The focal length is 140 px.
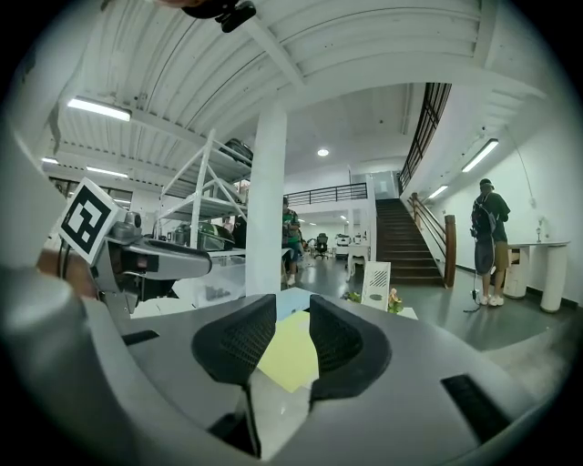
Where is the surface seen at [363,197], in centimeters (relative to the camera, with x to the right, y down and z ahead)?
(343.8, -155.7, 627.6)

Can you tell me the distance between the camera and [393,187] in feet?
18.973

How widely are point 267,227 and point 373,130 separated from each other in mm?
6634

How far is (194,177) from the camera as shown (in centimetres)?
142.1

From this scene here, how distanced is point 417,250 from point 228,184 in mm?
3829

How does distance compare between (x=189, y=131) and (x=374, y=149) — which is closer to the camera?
(x=189, y=131)

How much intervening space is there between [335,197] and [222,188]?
658.3 centimetres

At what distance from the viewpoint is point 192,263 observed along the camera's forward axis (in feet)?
0.451

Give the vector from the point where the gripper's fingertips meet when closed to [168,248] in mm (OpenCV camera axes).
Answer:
(-136, -30, 21)

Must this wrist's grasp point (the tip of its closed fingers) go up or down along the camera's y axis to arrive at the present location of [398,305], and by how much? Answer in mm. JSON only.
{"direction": "down", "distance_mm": 283}

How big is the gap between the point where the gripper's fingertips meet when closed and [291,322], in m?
0.520

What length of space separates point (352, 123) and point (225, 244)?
20.692ft

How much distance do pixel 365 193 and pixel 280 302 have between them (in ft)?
22.399

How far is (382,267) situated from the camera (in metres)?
0.455

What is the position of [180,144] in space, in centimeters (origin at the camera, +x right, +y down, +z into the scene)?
(-223.1, -168.7, 205.0)

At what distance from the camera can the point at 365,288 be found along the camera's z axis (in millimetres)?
474

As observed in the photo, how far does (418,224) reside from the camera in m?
3.248

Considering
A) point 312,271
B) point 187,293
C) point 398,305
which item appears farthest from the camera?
point 312,271

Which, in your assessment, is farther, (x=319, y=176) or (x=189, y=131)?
(x=319, y=176)

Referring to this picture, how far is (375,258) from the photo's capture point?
2293 mm

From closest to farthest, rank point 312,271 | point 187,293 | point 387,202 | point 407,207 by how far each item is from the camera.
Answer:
point 187,293
point 312,271
point 407,207
point 387,202

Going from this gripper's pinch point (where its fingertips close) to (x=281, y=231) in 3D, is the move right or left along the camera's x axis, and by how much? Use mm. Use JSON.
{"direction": "left", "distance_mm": 104}

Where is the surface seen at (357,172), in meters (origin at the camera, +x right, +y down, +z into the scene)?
(3.466, -3.022, 6.732)

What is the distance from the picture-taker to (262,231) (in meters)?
1.124

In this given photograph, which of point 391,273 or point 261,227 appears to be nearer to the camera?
point 261,227

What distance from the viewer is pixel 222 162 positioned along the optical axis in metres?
1.166

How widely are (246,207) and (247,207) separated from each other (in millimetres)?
17
